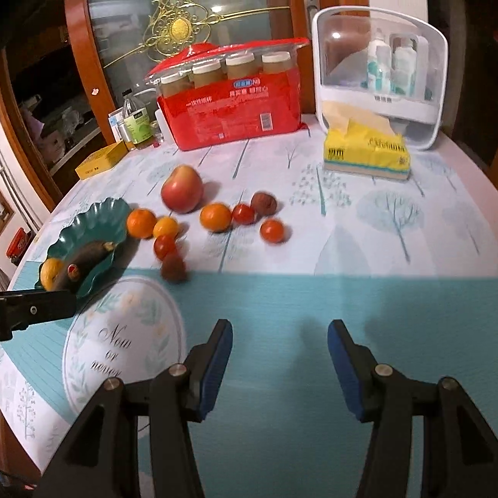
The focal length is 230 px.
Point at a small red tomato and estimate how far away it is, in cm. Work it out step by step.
Pixel: (271, 230)
Endpoints: (259, 231), (284, 231)
Apparent size = 284 - 259 = 25 px
Actual size ~ 2.7 cm
Distance = focal length * actual size / apparent size = 230 * 2.7 / 25 = 24.8 cm
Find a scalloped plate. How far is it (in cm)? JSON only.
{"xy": [103, 222], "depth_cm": 33.3}
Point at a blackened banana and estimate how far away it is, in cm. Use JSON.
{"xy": [90, 254], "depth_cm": 25.9}
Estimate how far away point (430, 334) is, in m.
0.18
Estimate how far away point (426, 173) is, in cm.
33.2
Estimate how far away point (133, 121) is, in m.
0.47
